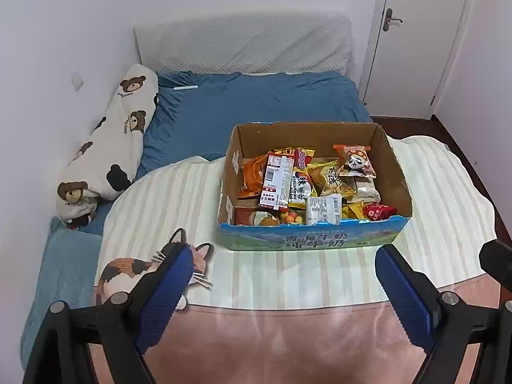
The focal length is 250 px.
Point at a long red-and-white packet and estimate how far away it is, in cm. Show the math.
Location: (275, 181)
Endpoints: (263, 180), (290, 185)
Span in pixels = sqrt((290 - 263)^2 + (185 - 180)^2) = 27 px
Actual span ≈ 5.5 cm
Depth = focal length * actual span / span in pixels = 250 * 5.5 / 27 = 50.9 cm
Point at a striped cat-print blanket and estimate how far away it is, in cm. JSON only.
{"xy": [184, 208], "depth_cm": 49.1}
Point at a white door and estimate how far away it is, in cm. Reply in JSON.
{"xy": [422, 6], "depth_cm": 132.4}
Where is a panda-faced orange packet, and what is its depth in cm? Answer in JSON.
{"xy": [356, 160], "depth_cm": 49.4}
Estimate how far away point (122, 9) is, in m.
1.110
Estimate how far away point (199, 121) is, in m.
1.362
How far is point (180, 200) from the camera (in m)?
0.502
